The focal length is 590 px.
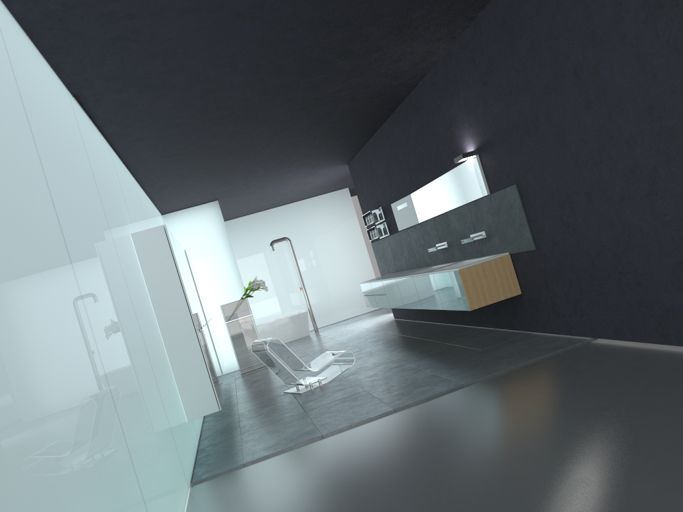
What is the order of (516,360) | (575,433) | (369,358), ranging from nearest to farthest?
(575,433) < (516,360) < (369,358)

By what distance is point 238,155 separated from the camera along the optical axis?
32.0ft

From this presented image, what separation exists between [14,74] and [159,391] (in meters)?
2.94

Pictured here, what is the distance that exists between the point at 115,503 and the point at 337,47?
16.5 ft

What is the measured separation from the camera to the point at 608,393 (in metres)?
4.59

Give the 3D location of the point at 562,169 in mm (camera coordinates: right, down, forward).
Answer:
(2242, -1013, 5995)

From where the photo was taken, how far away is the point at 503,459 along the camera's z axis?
393 cm

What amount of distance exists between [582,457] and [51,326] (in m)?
3.08

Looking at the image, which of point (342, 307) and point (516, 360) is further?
point (342, 307)

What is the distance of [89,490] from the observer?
2.60 meters

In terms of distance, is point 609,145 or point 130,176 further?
point 130,176

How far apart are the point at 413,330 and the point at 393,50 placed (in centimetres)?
562

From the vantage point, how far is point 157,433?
182 inches

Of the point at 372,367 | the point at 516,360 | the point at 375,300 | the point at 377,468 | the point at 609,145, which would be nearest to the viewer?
the point at 377,468

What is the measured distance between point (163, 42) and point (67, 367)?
3261 millimetres

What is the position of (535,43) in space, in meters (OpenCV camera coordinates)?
(1.91, -2.22, 5.83)

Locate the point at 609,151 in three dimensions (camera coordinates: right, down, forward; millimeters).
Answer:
(2388, -1043, 5261)

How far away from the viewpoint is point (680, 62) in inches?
169

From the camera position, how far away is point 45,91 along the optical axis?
170 inches

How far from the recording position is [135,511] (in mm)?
3269

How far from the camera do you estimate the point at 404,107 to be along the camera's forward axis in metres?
9.52

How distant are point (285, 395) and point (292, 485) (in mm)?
3841

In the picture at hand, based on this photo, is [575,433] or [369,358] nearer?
[575,433]
